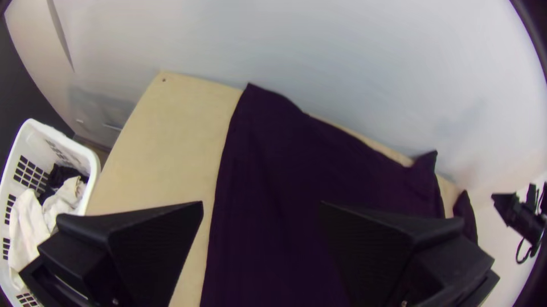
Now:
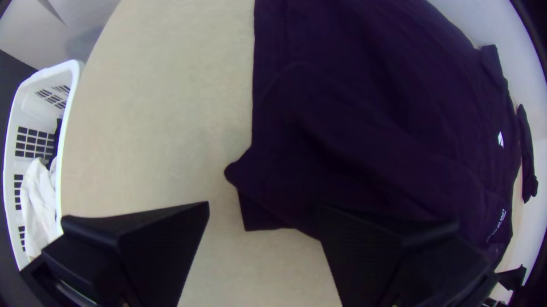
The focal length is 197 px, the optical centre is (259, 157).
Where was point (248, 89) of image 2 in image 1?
[206, 230]
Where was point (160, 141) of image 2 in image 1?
hidden
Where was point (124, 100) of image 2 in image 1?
hidden
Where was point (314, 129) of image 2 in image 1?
[236, 257]
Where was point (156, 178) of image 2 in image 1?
hidden
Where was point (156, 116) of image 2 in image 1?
hidden
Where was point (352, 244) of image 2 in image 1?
on the gripper
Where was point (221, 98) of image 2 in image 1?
hidden
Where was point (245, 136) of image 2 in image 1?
[202, 253]
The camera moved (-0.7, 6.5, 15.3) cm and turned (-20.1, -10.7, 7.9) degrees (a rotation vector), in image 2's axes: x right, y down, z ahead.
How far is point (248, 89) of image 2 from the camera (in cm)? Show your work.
Match in image 1: (206, 230)
Lens distortion: too large to triangulate
Depth by eye ≈ 14.2 cm
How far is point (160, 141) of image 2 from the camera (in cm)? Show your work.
Match in image 1: hidden, so can't triangulate
Depth by eye ≈ 13.9 cm
